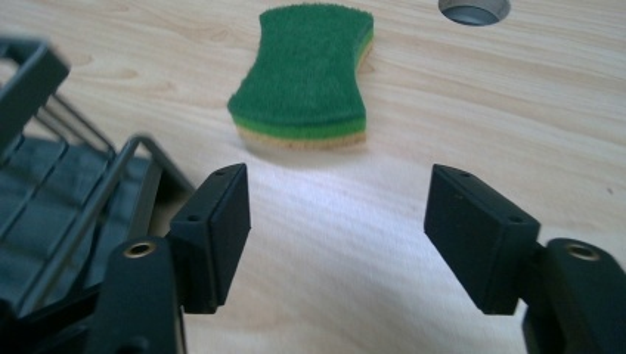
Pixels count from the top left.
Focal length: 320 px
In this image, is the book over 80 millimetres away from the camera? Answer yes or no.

The camera can't see the book from here.

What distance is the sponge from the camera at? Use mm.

181 millimetres.

